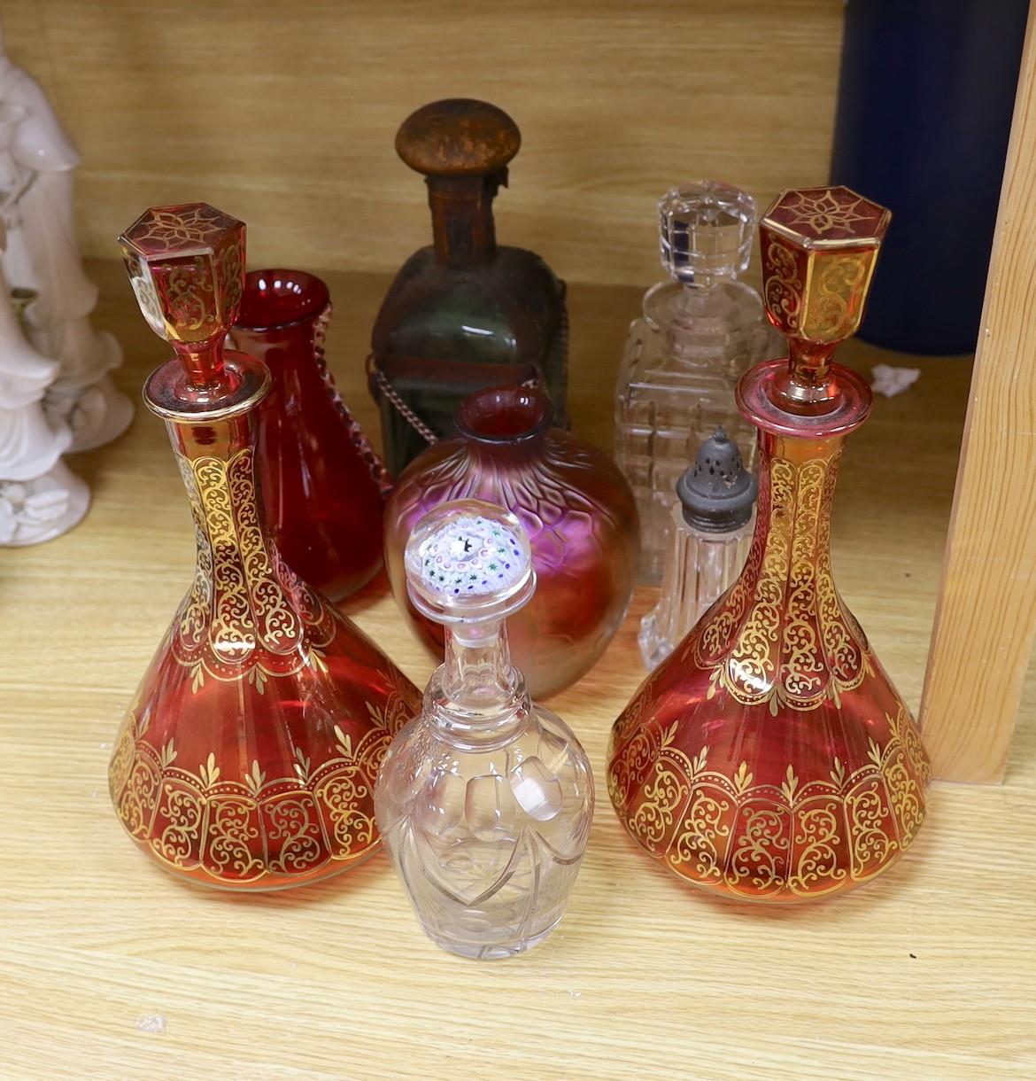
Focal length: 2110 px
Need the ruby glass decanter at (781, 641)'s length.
~278 mm.

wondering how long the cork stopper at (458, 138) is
~58 mm.

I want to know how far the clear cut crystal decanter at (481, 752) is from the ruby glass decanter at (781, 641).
~125 mm.

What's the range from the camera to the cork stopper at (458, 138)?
~972 mm.

